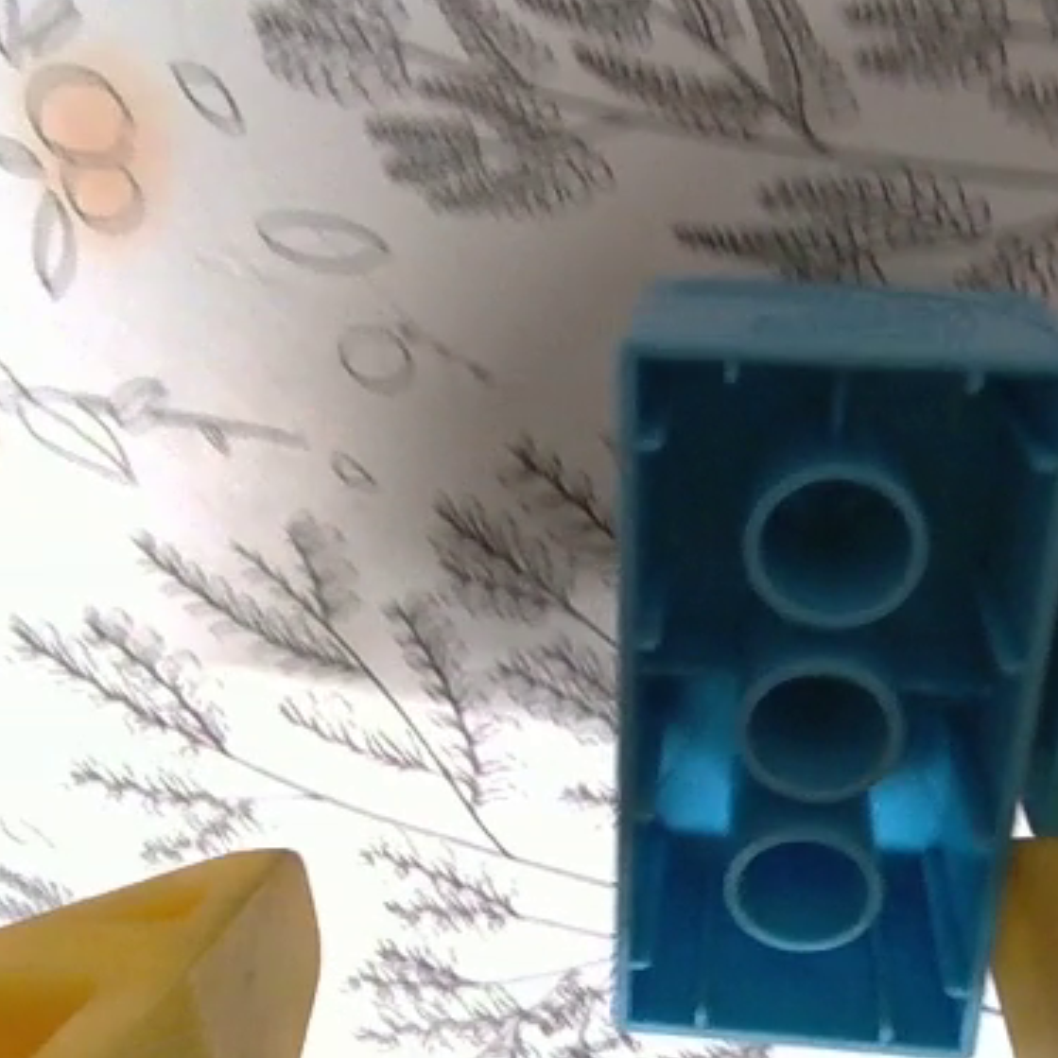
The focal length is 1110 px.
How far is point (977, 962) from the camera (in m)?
0.09
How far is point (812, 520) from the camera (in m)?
0.09
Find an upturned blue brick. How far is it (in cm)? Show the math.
Position in the image: (838, 659)
Opposite edges: (619, 647), (1035, 685)
Size in the image = √((1035 - 619)² + (685 - 647)²) = 418 px
Physical size ≈ 3.1 cm
Distance from the camera = focal length × physical size / size in the image = 1110 × 3.1 / 418 = 8.2 cm
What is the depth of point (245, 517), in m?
0.11
